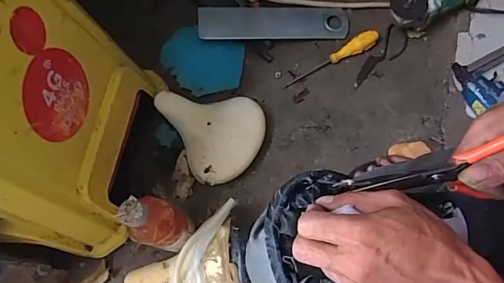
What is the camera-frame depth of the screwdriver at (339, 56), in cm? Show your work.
Opposite edges: (286, 87), (379, 33)
Actual size across the line of sight ≈ 21.8 cm
Size in the image = √((379 − 286)² + (87 − 33)²) = 108 px
Focal length ≈ 390 px
Distance = focal length × actual size / size in the image = 390 × 21.8 / 108 = 78.7 cm
